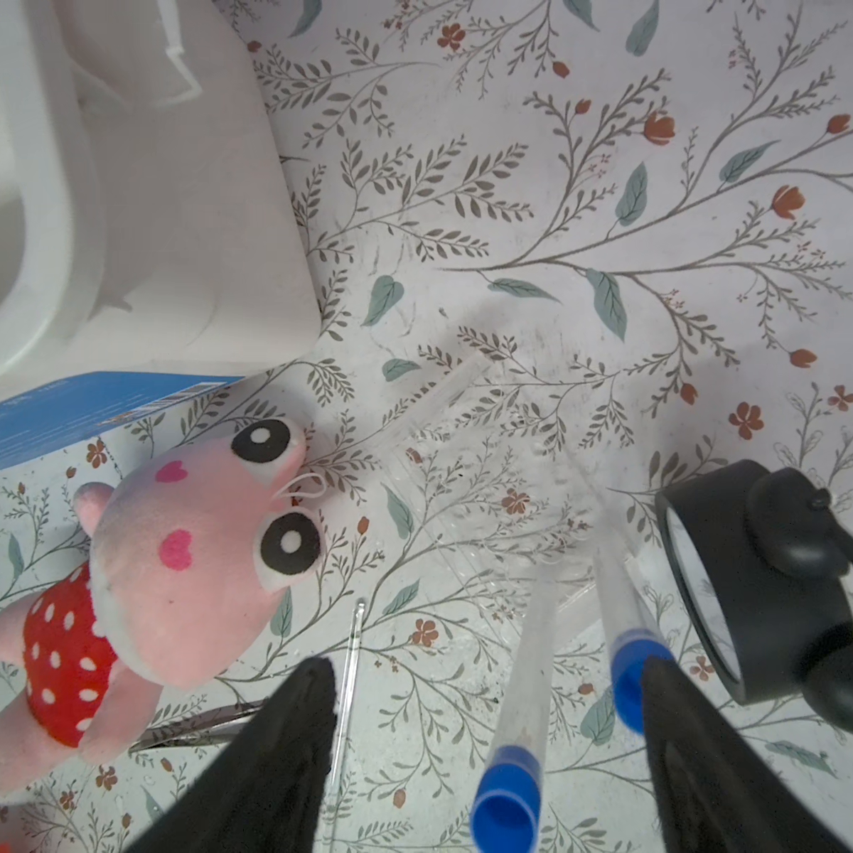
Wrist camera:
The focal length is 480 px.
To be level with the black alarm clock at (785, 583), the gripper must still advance 6.1 centimeters.
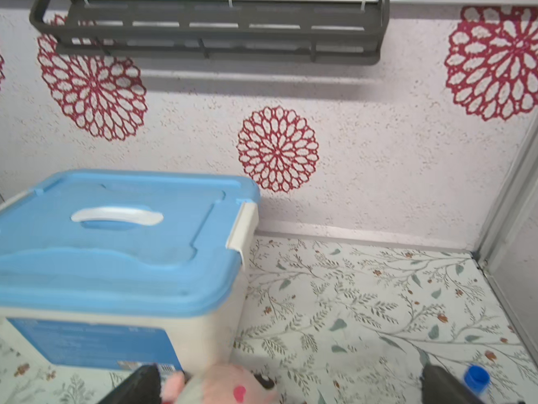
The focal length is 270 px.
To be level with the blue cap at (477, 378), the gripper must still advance 7.4 centimeters.
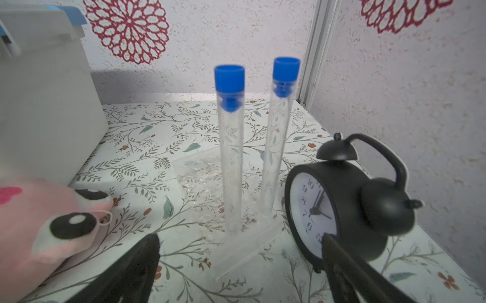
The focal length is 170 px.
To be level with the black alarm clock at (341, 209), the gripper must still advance 2.8 centimeters.
